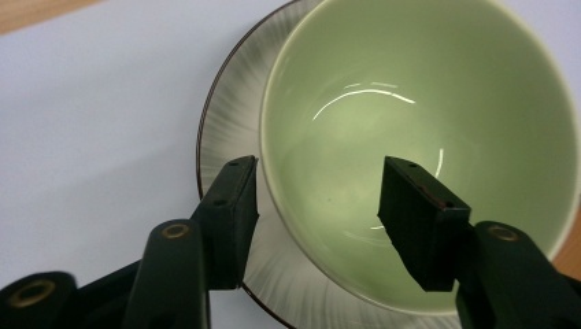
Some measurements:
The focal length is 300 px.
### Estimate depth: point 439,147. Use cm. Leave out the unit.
20.5

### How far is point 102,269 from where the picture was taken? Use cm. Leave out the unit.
13.9

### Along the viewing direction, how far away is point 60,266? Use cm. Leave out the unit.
13.5

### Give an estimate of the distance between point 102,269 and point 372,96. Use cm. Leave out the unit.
18.7

